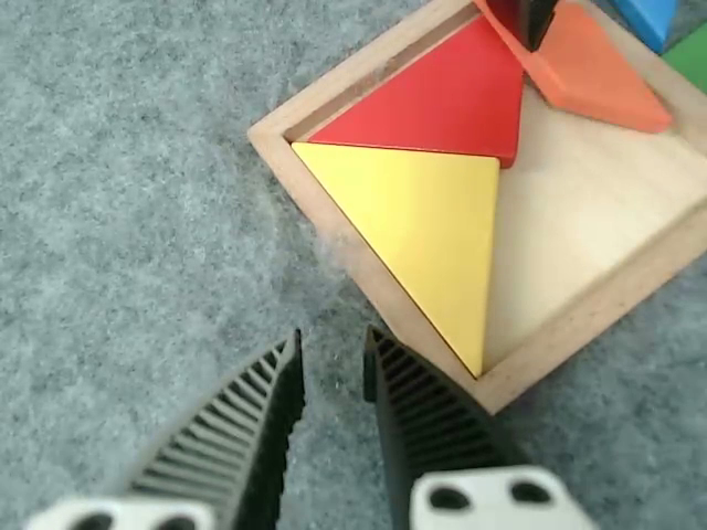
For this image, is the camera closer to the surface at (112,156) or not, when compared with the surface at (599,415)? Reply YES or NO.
NO.
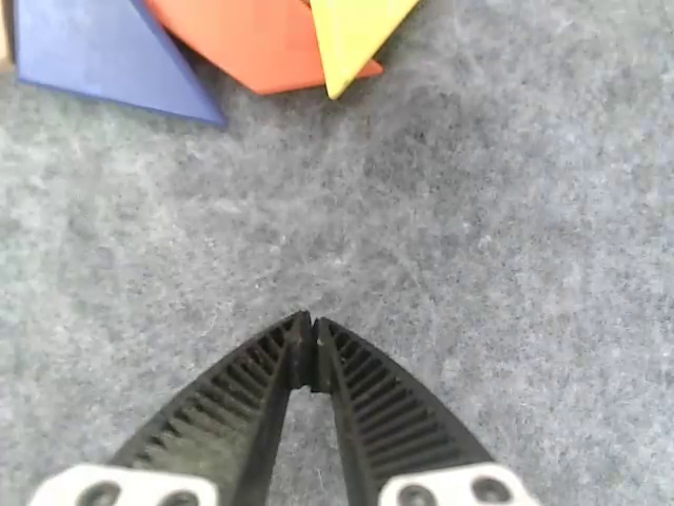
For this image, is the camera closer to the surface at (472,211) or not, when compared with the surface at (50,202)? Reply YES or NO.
NO.
